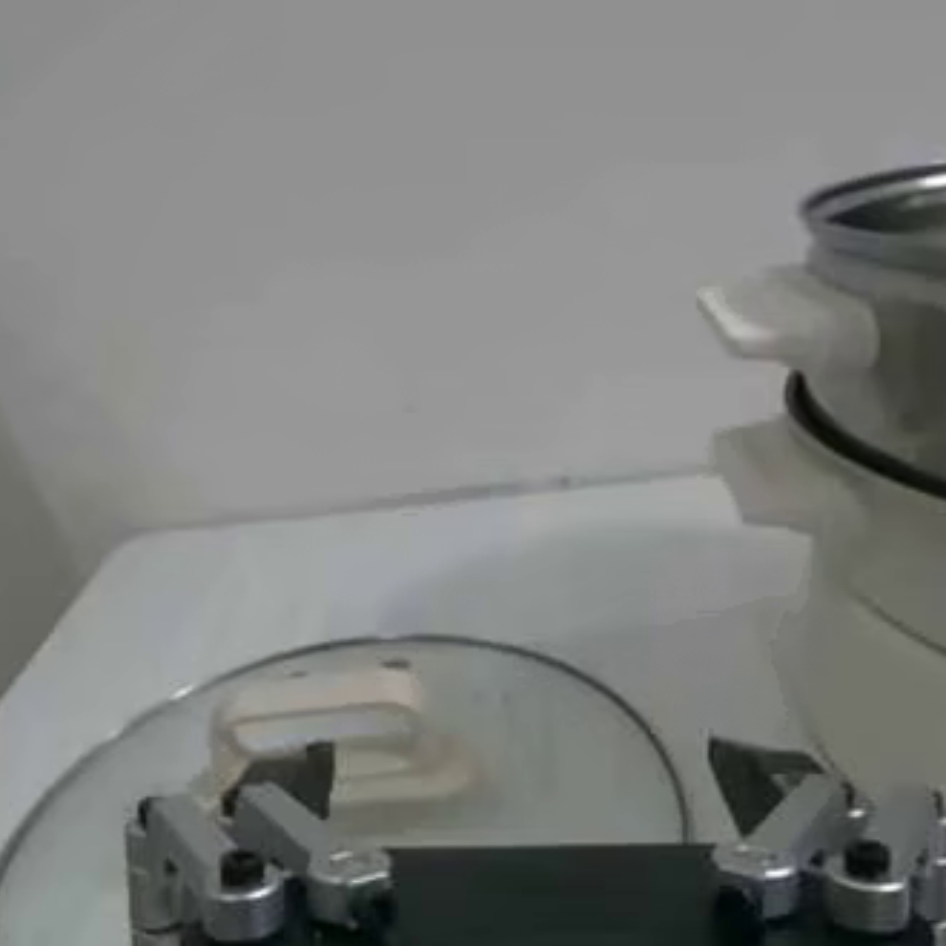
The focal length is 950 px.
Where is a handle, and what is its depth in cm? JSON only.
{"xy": [789, 319], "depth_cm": 30.3}
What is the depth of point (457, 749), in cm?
39.3
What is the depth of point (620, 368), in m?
0.668
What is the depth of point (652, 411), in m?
0.681
